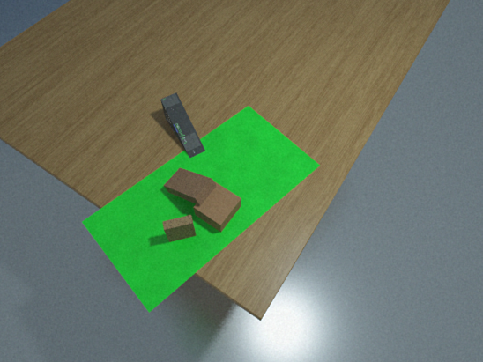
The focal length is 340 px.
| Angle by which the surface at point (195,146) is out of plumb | 64° |
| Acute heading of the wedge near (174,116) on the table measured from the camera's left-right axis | 59° |
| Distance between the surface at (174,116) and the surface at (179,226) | 0.34 m |
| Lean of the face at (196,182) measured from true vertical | 64° |
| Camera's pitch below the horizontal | 61° |
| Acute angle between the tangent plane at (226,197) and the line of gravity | 90° |
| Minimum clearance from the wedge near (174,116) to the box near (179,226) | 0.21 m |
